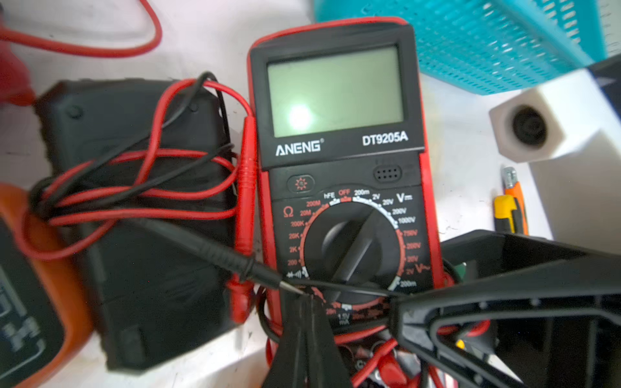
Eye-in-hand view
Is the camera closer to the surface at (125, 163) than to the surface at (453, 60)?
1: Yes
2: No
1: Yes

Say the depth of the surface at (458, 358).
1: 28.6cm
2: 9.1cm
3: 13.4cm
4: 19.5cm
2: 9.1cm

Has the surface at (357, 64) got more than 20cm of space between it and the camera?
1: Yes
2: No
2: No

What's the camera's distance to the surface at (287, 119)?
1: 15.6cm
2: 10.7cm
2: 10.7cm

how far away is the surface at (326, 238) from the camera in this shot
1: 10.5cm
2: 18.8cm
1: 10.5cm

